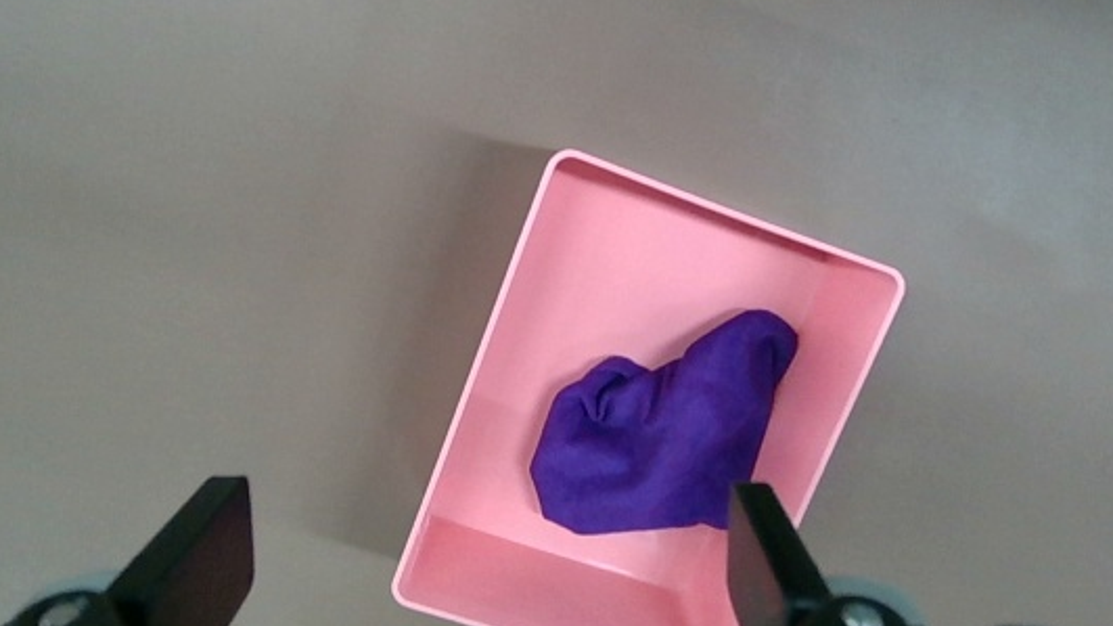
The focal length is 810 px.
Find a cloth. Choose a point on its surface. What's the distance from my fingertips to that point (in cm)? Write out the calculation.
Where the fingertips would meet: at (500, 499), depth ≈ 16.4 cm
Cloth: at (643, 451), depth ≈ 58.1 cm
Forward = object depth − fingertip depth = 58.1 − 16.4 = 41.7 cm
Right of the fingertips ≈ 7.5 cm
Down from the fingertips ≈ 11.8 cm
Total distance = √(forward² + right² + down²) = √(41.7² + 7.5² + 11.8²) = 44.0 cm
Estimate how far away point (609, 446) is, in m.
0.590
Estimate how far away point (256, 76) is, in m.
0.567
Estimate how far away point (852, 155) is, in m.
0.596
